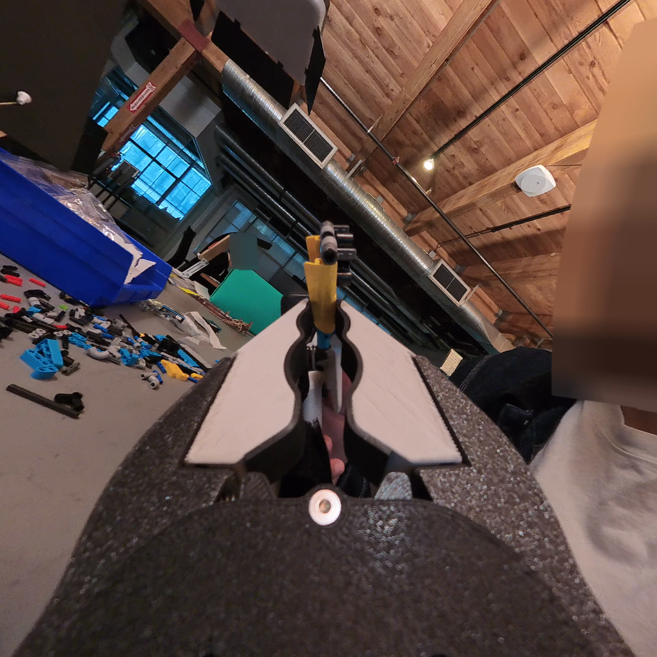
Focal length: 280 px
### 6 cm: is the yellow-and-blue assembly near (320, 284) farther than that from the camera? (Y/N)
Y.

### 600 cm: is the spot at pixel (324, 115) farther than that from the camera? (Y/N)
N.

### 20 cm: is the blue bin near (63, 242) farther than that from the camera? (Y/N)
Y.

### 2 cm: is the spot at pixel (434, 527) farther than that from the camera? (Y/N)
Y.

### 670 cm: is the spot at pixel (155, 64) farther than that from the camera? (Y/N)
N.

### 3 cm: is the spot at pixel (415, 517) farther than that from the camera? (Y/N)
Y.

